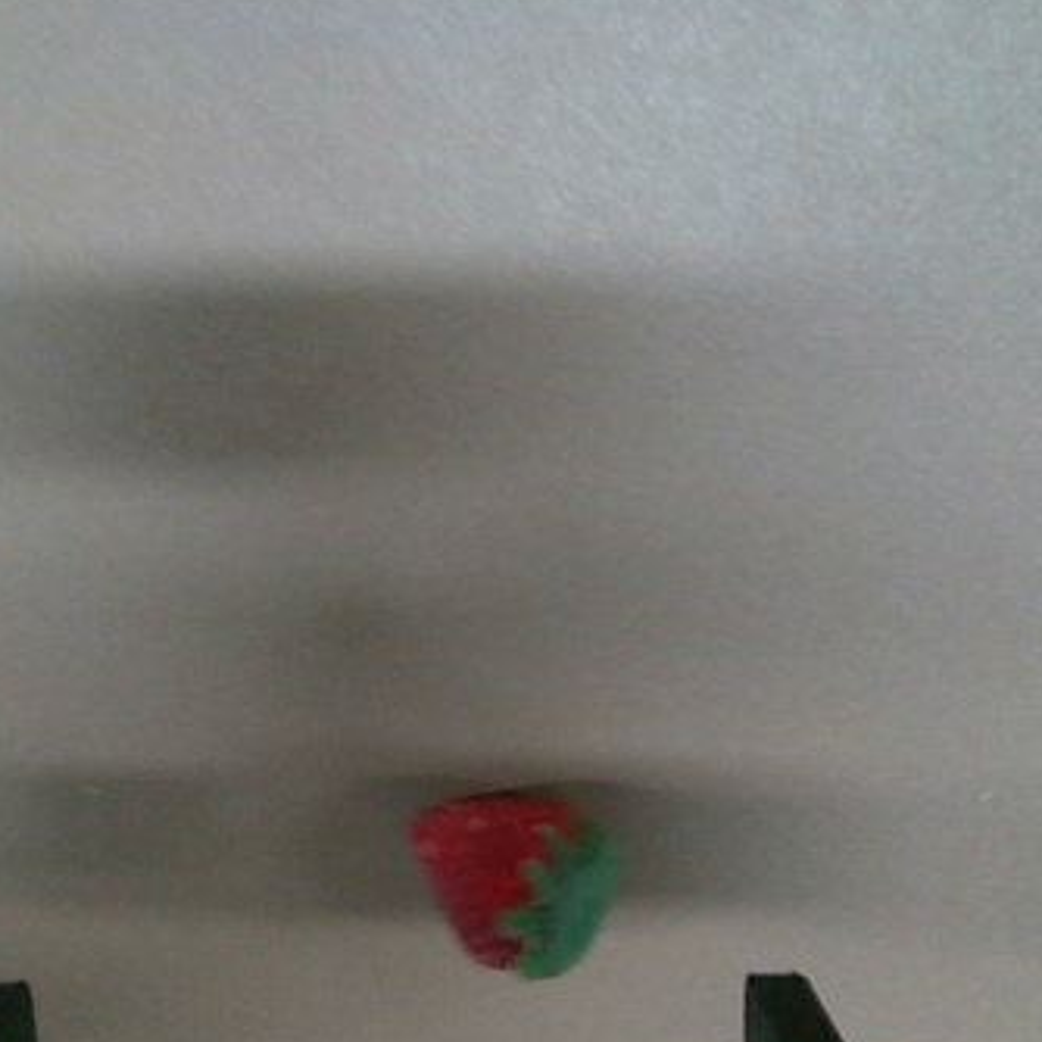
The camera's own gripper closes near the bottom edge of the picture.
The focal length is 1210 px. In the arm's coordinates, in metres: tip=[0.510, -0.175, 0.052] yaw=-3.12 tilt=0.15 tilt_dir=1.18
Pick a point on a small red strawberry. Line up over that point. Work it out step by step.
Small red strawberry: pixel (519, 871)
Going straight down, the gripper lands at: (430, 840)
Gap right in the image ≈ 0.016 m
Gap up in the image ≈ -0.002 m
Image right, in the arm's axes = (cos(yaw), sin(yaw)) = (cos(-3.12), sin(-3.12)) = (-1.000, -0.022)
Image up, in the arm's axes = (-sin(yaw), cos(yaw)) = (0.022, -1.000)
Move = gap right × image right + gap up × image up = 0.016 × (-1.000, -0.022) + (-0.002) × (0.022, -1.000) = (-0.016, 0.002) m
New position = tip + move = (0.510, -0.175) + (-0.016, 0.002) = (0.494, -0.173) m
Length of the move = √((-0.016)² + 0.002²) = 0.016 m
Lined up to begin with (within 0.02 m)? 0.016 < 0.02, so yes
